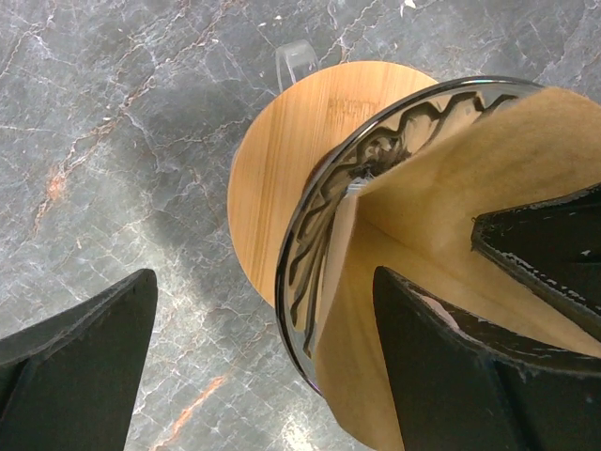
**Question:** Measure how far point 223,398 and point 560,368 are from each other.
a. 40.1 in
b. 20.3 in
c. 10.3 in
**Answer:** c.

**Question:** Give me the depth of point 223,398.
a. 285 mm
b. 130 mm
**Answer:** a.

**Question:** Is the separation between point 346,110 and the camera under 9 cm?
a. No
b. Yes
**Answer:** a.

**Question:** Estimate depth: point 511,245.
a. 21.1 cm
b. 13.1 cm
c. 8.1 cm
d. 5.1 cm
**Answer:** b.

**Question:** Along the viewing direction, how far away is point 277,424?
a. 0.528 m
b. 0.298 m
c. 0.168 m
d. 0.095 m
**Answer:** b.

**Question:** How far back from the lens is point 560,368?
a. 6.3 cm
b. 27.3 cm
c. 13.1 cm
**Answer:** a.

